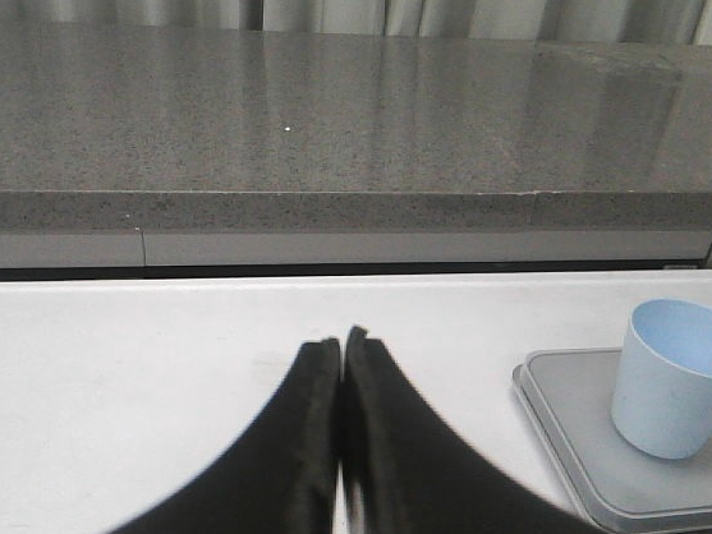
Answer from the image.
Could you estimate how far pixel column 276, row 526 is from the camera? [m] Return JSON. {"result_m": 0.064}
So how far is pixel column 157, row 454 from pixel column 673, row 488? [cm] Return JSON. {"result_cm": 33.3}
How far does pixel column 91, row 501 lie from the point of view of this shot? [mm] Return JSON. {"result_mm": 403}
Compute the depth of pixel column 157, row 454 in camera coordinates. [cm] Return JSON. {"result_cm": 43.6}
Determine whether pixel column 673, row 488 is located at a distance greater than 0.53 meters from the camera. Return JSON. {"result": false}
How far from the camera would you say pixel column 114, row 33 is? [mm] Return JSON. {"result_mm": 1003}
